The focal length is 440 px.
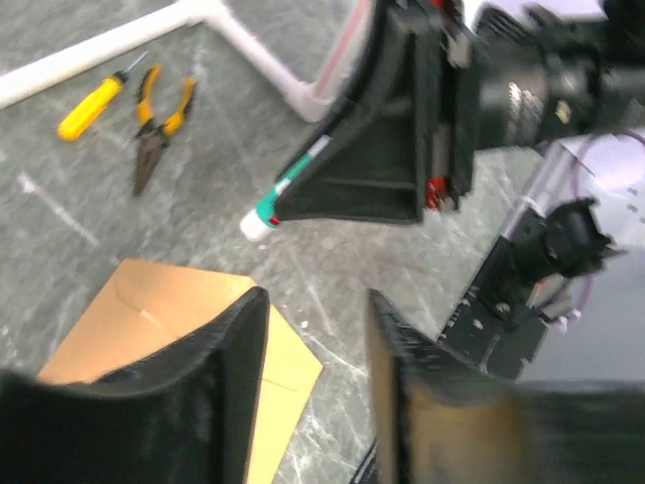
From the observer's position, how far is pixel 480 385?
0.229 feet

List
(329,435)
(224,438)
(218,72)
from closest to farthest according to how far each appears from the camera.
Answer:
(224,438) → (329,435) → (218,72)

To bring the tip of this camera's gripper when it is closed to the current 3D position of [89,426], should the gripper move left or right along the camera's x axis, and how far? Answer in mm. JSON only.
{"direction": "left", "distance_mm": 22}

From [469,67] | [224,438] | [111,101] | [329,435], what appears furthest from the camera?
[111,101]

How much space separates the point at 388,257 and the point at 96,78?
0.387 metres

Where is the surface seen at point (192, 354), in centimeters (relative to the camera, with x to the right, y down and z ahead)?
(-2.6, 2.3, 8.8)

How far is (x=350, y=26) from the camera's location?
1.409ft

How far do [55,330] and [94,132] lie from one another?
0.205 m

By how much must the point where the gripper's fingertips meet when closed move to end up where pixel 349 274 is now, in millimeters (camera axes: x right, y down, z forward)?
(33, 20, 358)

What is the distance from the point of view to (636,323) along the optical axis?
2.186ft

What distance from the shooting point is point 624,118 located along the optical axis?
7.66 inches

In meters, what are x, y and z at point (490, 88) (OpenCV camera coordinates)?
(0.073, -0.067, 0.187)

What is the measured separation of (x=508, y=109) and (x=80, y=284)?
1.246ft

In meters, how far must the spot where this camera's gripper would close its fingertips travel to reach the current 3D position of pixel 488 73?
0.123

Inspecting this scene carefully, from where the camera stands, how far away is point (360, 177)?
21.9 cm

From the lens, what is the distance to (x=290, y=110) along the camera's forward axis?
56.3 centimetres

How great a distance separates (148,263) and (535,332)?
0.492m

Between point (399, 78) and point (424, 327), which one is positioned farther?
point (424, 327)

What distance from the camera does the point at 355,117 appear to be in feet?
0.663

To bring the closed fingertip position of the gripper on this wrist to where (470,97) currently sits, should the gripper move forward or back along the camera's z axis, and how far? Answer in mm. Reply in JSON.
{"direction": "forward", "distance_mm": 29}

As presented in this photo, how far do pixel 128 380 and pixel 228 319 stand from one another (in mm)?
39

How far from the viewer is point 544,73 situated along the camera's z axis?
0.186 m

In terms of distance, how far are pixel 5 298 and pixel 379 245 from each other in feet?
1.248

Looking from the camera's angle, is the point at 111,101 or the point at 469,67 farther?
the point at 111,101

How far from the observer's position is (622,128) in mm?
200

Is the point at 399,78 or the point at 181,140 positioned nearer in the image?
the point at 399,78

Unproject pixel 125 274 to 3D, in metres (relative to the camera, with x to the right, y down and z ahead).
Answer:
(-0.186, 0.031, 0.414)
